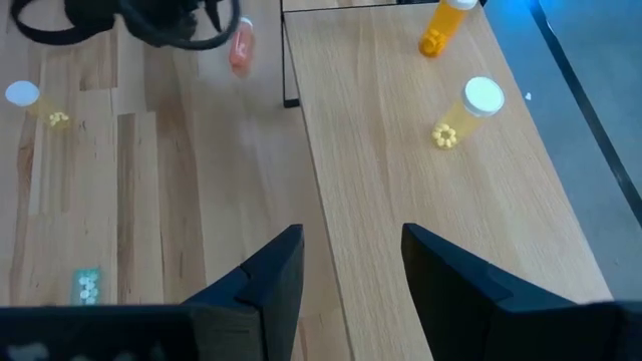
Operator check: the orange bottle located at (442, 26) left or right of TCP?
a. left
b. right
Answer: b.
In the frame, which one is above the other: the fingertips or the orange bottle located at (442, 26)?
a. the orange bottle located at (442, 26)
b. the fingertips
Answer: a.
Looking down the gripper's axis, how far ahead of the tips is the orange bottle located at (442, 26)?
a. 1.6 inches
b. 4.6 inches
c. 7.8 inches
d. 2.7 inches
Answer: c.
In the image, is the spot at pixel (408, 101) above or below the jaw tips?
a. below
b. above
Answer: b.
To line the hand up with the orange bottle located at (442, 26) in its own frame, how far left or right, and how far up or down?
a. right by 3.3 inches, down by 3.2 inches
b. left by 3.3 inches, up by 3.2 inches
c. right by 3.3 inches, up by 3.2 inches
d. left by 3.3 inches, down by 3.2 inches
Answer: c.
